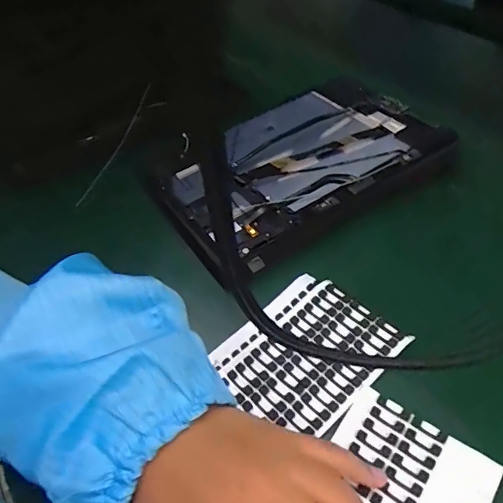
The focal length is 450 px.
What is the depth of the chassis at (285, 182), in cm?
39.6
